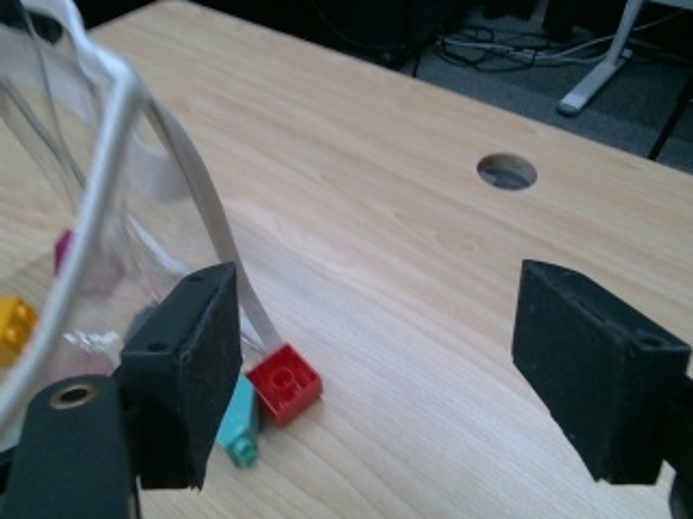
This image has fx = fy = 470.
What's the camera's distance to the point at [299, 442]? I need it in cm. Digits only.
25.7
In this image, which is closer: the point at [672, 208] or the point at [187, 297]?
point at [187, 297]
The point at [217, 310] and the point at [533, 174]: which one is nearer to the camera?
point at [217, 310]
Estimate depth: the point at [232, 221]. I need it in cm. Digits only.
36.8
Is the point at [522, 329] out past 4 centimetres from the camera? Return a boolean.
true
